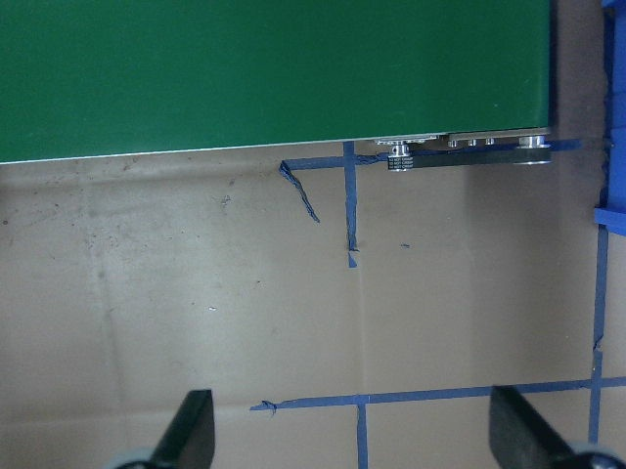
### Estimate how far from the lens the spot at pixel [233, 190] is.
426 millimetres

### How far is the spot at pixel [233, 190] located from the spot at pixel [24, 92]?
179 millimetres

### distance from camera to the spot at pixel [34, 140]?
350 millimetres

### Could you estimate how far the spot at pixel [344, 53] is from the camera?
340 millimetres

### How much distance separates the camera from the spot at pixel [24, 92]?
346 millimetres

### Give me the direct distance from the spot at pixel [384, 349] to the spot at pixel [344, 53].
278 millimetres

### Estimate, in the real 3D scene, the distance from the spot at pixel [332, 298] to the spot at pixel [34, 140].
285 millimetres

